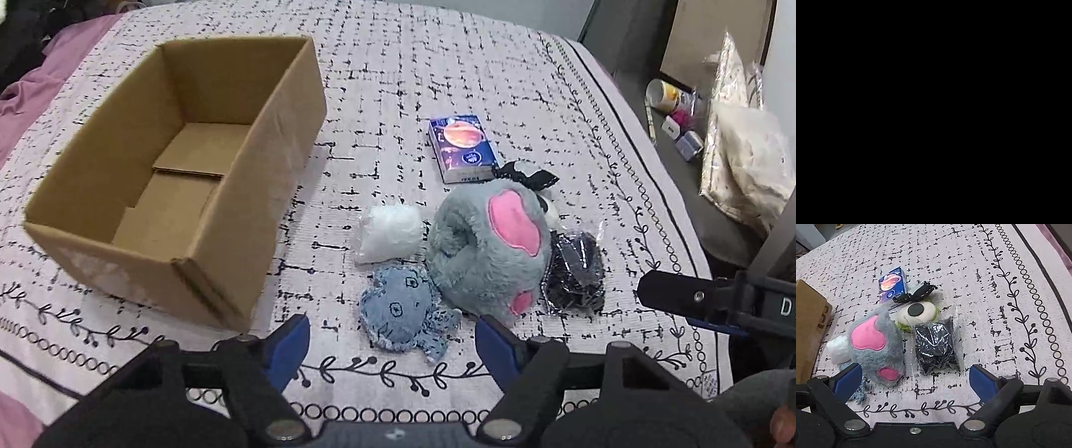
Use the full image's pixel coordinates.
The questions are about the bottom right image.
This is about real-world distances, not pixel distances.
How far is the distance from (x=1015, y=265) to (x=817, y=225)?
121.04 inches

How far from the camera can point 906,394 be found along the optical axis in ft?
0.863

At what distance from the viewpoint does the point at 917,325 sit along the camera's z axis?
268 mm

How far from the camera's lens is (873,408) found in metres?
0.269

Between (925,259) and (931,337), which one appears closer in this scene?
(931,337)

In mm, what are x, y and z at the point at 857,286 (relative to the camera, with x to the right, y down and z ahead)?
(-172, -109, 426)

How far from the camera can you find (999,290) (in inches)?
11.40

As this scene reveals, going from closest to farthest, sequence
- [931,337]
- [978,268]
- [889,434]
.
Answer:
[889,434] → [931,337] → [978,268]

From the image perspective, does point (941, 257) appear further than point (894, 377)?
Yes

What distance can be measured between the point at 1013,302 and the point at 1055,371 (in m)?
0.114

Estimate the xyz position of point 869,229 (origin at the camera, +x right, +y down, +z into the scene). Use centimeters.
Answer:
(-20.3, -34.2, 56.7)

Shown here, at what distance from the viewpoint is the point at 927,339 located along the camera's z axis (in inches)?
10.01

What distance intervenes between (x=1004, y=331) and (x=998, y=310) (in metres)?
0.037

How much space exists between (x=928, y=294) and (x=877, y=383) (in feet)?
0.511

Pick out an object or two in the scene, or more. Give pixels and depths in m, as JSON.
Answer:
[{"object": "grey plush", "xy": [877, 348], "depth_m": 0.242}]

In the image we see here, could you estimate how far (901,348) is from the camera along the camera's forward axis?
0.265 meters

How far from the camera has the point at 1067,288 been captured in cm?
23.7

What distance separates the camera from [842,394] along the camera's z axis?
105mm
